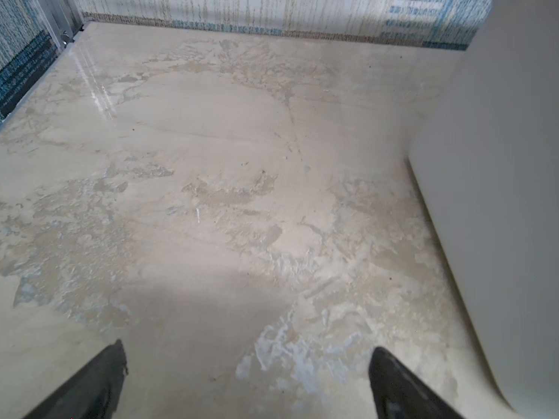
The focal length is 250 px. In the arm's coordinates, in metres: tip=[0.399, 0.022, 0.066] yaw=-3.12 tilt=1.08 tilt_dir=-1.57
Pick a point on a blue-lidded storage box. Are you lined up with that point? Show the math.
Blue-lidded storage box: at (523, 195)
Spot straight below the gripper: (241, 375)
Gap right in the image ≈ 0.131 m
Gap up in the image ≈ 0.061 m
Image right, in the arm's axes = (cos(yaw), sin(yaw)) = (cos(-3.12), sin(-3.12)) = (-1.000, -0.022)
Image up, in the arm's axes = (-sin(yaw), cos(yaw)) = (0.022, -1.000)
Move = gap right × image right + gap up × image up = 0.131 × (-1.000, -0.022) + 0.061 × (0.022, -1.000) = (-0.130, -0.064) m
Goal = tip + move = (0.399, 0.022) + (-0.130, -0.064) = (0.269, -0.042) m
Length of the move = √((-0.130)² + (-0.064)²) = 0.145 m
Lined up (within 0.02 m)? 0.145 ≥ 0.02, so no
